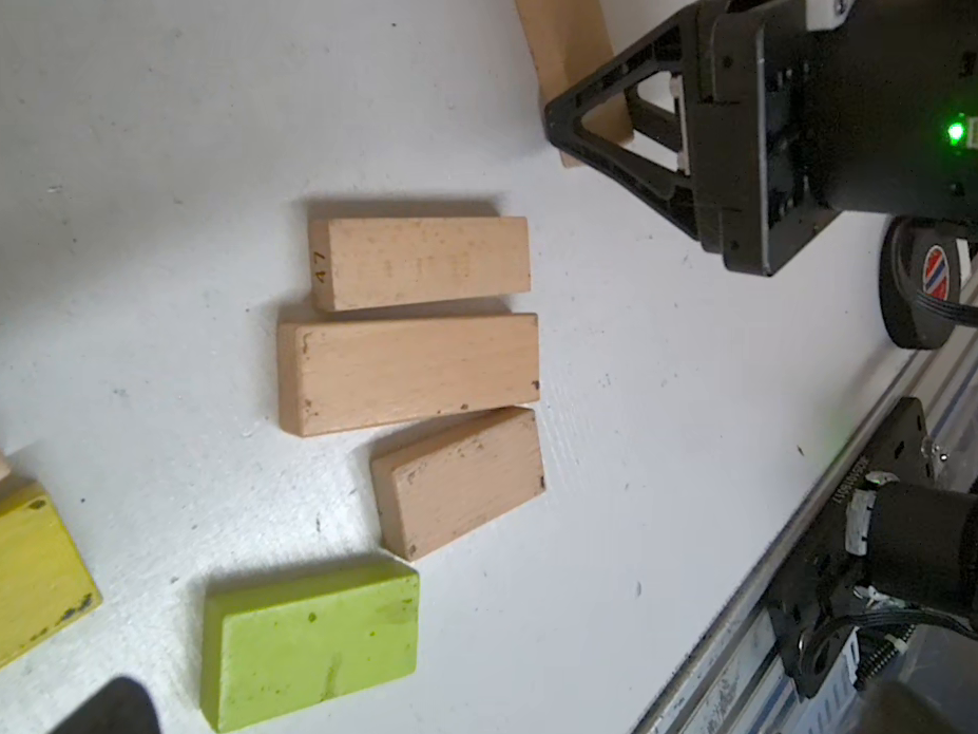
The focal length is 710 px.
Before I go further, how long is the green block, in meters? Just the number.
0.060
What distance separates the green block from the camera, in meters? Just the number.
0.194
